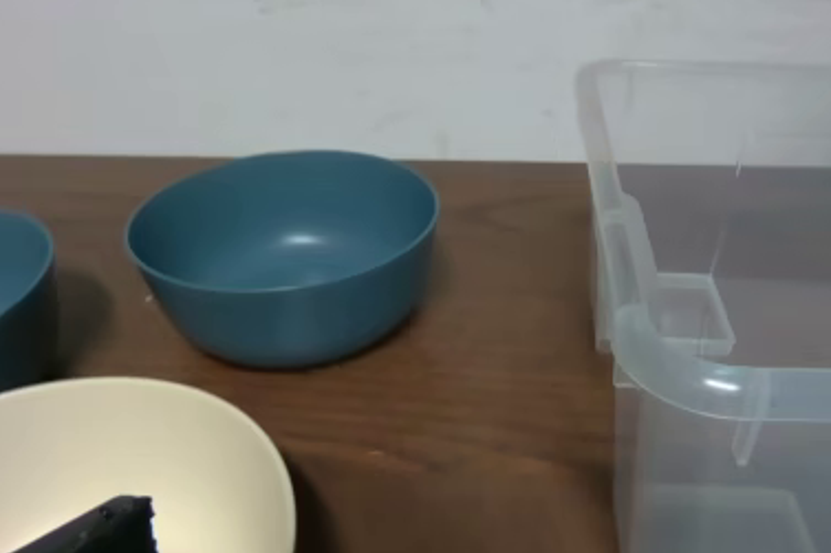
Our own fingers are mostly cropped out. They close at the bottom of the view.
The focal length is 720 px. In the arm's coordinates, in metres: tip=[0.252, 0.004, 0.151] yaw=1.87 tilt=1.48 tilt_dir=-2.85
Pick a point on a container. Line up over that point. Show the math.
Container: at (816, 194)
Where the gripper would land: below the image
Error right in the image ≈ 0.194 m
Error up in the image ≈ 0.310 m
Image right, in the arm's axes = (cos(yaw), sin(yaw)) = (cos(1.87), sin(1.87)) = (-0.295, 0.956)
Image up, in the arm's axes = (-sin(yaw), cos(yaw)) = (-0.956, -0.295)
Move = error right × image right + error up × image up = 0.194 × (-0.295, 0.956) + 0.310 × (-0.956, -0.295) = (-0.354, 0.094) m
Target = tip + move = (0.252, 0.004) + (-0.354, 0.094) = (-0.102, 0.098) m
Length of the move = √((-0.354)² + 0.094²) = 0.366 m
Lined up before the move (within 0.02 m)? 0.366 ≥ 0.02, so no
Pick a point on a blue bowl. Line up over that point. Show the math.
Blue bowl: at (283, 241)
Where the gripper would land: below the image
Error right in the image ≈ -0.127 m
Error up in the image ≈ 0.348 m
Image right, in the arm's axes = (cos(yaw), sin(yaw)) = (cos(1.87), sin(1.87)) = (-0.295, 0.956)
Image up, in the arm's axes = (-sin(yaw), cos(yaw)) = (-0.956, -0.295)
Move = error right × image right + error up × image up = -0.127 × (-0.295, 0.956) + 0.348 × (-0.956, -0.295) = (-0.295, -0.224) m
Target = tip + move = (0.252, 0.004) + (-0.295, -0.224) = (-0.043, -0.220) m
Length of the move = √((-0.295)² + (-0.224)²) = 0.370 m
Lined up before the move (within 0.02 m)? 0.370 ≥ 0.02, so no
